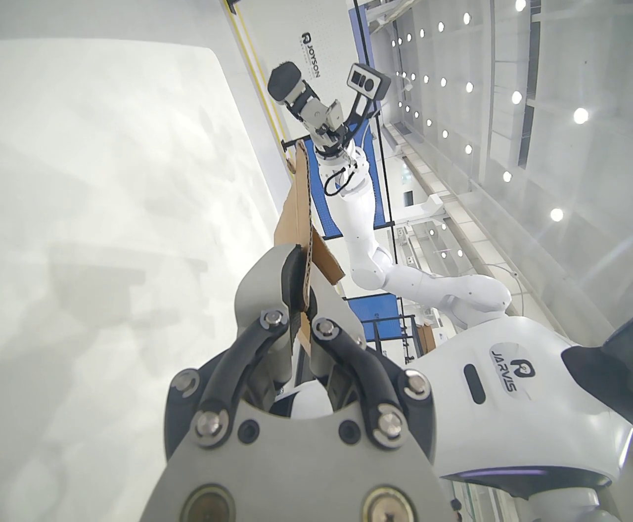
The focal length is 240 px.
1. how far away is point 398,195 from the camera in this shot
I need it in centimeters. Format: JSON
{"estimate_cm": 613.3}
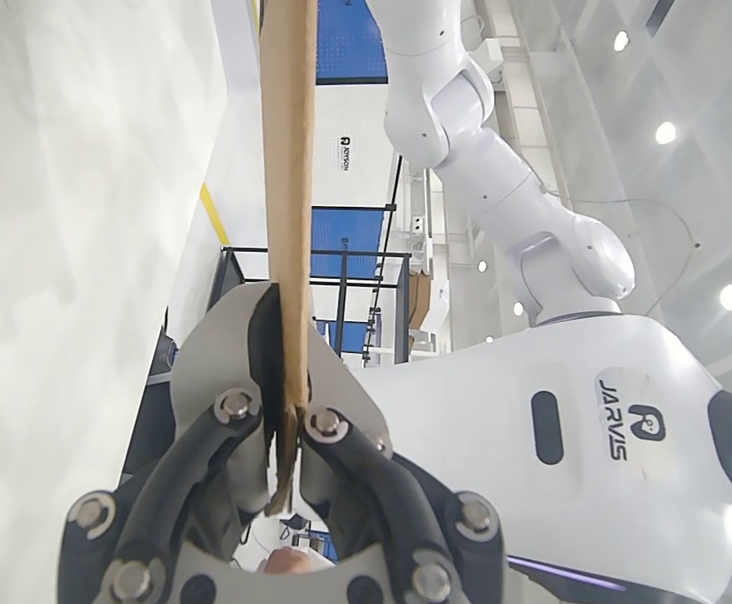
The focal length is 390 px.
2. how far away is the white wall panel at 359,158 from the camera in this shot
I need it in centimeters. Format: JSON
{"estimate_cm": 370.2}
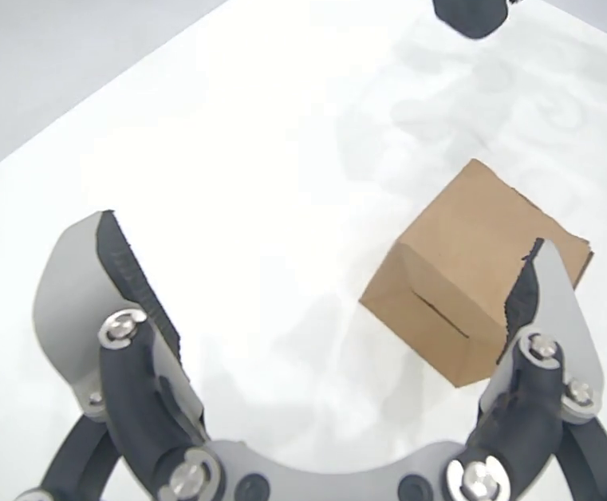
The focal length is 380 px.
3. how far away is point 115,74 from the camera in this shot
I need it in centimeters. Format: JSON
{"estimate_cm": 117.4}
